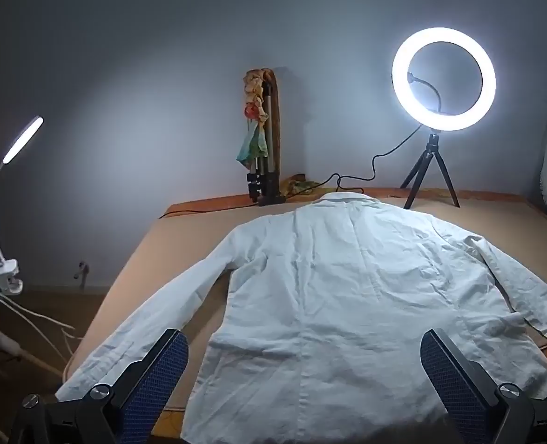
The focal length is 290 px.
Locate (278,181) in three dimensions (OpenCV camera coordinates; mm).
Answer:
(11, -104, 726)

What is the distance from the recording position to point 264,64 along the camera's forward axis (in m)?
0.63

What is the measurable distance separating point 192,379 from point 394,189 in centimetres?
70.0

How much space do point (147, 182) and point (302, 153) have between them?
18.02 inches

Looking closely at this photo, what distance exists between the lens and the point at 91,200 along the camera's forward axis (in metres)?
0.82

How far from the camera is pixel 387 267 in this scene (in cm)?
44.1

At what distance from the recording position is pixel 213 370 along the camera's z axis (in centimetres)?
29.5

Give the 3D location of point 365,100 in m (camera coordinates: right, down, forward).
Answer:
(0.228, -0.319, 0.663)

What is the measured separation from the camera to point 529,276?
1.175 feet

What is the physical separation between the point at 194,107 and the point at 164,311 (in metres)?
0.53

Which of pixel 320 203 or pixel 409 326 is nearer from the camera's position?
pixel 409 326

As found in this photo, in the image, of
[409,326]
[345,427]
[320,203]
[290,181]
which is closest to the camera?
[345,427]

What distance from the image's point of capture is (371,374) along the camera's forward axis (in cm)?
27.2

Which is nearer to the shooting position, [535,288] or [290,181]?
[535,288]

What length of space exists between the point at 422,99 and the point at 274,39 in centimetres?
38.3

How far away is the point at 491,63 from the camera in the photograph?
433 mm

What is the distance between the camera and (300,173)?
0.77 m

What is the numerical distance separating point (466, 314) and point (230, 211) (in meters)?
0.56

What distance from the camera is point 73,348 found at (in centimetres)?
72.7

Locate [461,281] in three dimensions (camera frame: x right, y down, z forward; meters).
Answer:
(0.303, 0.092, 0.383)

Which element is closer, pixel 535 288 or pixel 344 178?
pixel 535 288

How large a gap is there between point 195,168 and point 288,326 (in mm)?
559

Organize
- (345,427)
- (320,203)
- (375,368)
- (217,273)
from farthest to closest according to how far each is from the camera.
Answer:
1. (320,203)
2. (217,273)
3. (375,368)
4. (345,427)
